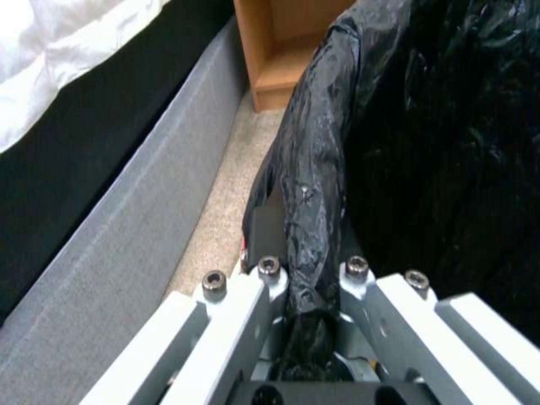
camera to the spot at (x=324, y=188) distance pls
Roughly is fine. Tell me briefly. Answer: It's roughly 10 cm from the lens.
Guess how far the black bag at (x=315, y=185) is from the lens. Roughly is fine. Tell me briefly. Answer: I'd say 10 cm.
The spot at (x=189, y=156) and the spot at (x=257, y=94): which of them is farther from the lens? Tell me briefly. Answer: The spot at (x=257, y=94) lies farther out.
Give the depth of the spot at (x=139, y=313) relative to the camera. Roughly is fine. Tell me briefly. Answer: The spot at (x=139, y=313) sits about 47 cm away.
